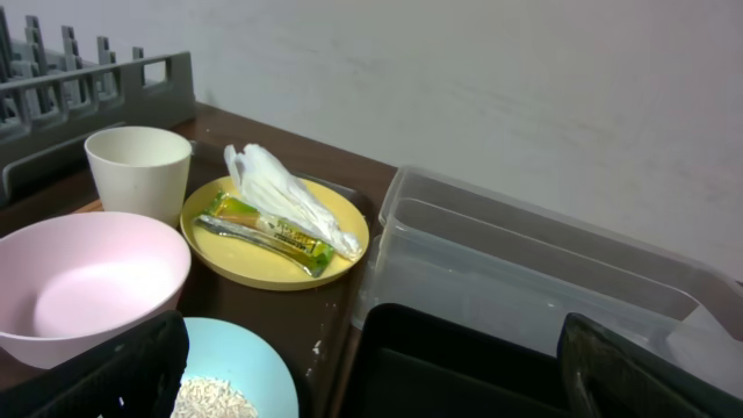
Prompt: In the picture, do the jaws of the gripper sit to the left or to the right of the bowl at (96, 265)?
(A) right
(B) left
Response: A

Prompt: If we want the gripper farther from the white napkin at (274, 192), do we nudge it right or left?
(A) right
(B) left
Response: A

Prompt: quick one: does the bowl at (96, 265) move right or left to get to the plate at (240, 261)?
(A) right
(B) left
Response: A

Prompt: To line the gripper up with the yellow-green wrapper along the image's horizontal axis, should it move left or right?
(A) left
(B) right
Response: A

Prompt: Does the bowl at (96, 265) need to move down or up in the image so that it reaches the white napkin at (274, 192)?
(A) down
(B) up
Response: B

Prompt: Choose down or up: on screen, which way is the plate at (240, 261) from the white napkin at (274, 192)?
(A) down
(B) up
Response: A

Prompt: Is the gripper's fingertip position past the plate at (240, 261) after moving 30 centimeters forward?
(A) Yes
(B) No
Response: A

